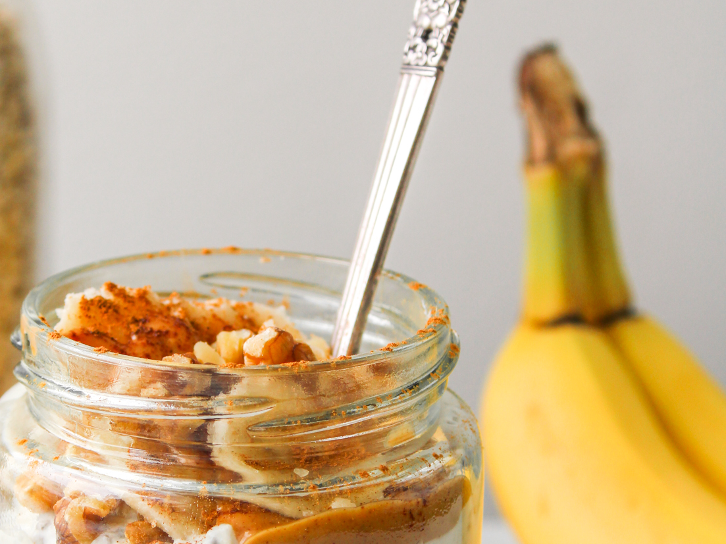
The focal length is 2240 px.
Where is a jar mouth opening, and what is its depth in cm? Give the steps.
Pixel: (241, 399)
Opposite edges: (19, 377), (445, 377)
Apparent size = 445 - 19 = 426 px
True size ≈ 7.0 cm
Distance = focal length · true size / apparent size = 2240 · 7.0 / 426 = 36.8 cm
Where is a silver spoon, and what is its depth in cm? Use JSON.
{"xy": [413, 98], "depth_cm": 37.3}
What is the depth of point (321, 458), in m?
0.366
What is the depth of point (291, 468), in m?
0.363
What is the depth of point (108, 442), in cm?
36.9
